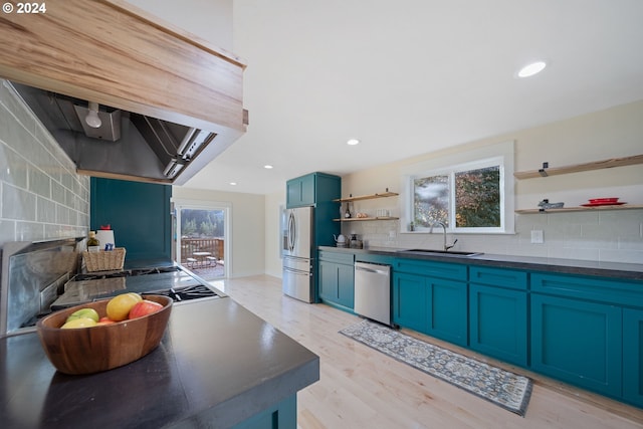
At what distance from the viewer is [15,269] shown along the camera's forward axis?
715 mm

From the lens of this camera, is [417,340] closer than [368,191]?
Yes

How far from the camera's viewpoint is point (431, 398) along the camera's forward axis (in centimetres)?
176

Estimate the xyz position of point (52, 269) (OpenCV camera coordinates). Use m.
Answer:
(-1.14, 0.24, 1.05)

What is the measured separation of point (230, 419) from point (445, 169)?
10.9 ft

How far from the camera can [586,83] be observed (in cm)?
173

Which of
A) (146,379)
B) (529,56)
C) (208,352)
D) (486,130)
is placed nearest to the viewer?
(146,379)

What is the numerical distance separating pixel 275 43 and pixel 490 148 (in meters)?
2.52

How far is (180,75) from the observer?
0.64 m

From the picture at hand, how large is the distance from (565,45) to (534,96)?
597 millimetres

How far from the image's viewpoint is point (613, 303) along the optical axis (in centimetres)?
165

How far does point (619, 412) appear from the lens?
63.7 inches

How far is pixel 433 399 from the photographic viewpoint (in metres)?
1.75

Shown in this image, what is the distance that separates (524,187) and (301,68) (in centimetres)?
247

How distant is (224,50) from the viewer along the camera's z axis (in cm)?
72

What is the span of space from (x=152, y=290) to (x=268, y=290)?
394cm

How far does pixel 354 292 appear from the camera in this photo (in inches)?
134

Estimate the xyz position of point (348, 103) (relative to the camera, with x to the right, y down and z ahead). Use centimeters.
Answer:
(22, -90, 200)

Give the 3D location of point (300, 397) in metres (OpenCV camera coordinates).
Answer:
(-0.15, 1.34, 1.80)

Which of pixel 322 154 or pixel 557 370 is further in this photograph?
pixel 322 154

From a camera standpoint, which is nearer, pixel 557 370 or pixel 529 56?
pixel 529 56

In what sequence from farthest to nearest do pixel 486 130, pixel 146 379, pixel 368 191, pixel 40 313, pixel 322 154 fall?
pixel 368 191 → pixel 322 154 → pixel 486 130 → pixel 40 313 → pixel 146 379

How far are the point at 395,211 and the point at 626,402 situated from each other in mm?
2547
